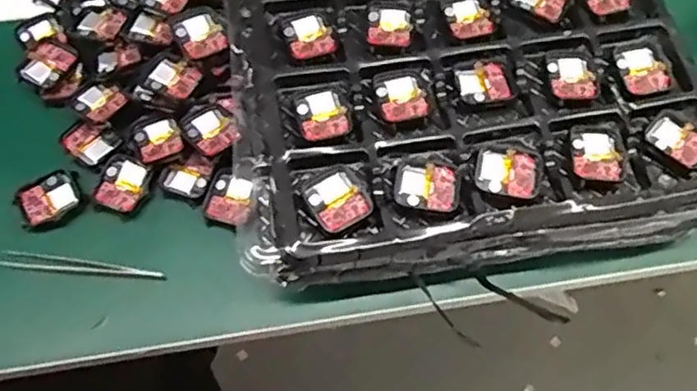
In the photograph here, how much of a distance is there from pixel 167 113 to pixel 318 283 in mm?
176

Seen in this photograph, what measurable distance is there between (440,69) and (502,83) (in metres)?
0.045

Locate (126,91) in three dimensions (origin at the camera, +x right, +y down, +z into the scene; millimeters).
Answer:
(-170, -80, 494)

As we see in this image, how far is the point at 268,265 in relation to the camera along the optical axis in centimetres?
41.9

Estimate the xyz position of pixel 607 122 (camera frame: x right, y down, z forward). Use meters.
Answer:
(0.179, -0.051, 0.446)

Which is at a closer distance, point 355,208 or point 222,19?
point 355,208

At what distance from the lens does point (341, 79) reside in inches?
17.95

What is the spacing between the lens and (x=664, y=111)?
450 millimetres

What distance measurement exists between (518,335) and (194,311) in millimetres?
901

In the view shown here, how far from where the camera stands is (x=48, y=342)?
1.440 feet

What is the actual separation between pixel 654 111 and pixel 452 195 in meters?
0.161

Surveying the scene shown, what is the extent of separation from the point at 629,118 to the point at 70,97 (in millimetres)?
418

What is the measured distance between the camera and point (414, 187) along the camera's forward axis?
42.5 cm

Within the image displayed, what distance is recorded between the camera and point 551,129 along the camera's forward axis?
442 millimetres

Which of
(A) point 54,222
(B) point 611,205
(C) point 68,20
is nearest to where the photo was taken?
(B) point 611,205

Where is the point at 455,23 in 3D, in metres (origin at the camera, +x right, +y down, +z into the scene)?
(0.080, -0.129, 0.480)

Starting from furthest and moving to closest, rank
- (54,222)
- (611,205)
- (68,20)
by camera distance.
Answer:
(68,20), (54,222), (611,205)

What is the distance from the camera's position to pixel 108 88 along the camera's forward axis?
1.652 feet

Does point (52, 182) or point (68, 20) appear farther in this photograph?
point (68, 20)

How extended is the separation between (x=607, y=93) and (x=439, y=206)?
0.152 m

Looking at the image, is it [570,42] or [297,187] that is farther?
[570,42]

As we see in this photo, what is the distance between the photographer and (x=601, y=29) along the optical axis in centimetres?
47.6

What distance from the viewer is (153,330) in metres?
0.445
